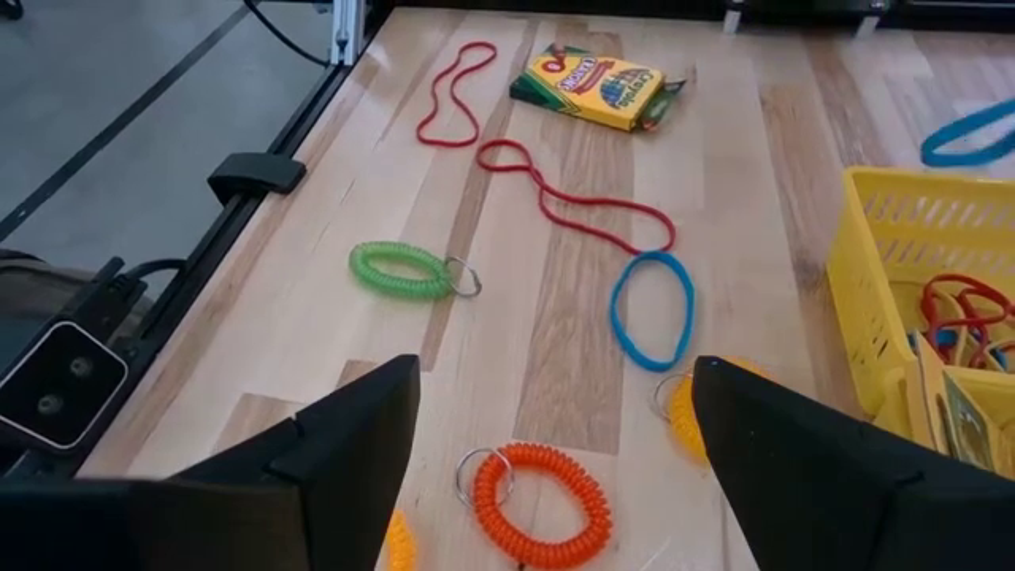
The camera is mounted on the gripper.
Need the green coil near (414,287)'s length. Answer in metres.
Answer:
0.059
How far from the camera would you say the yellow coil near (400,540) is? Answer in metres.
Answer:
0.198
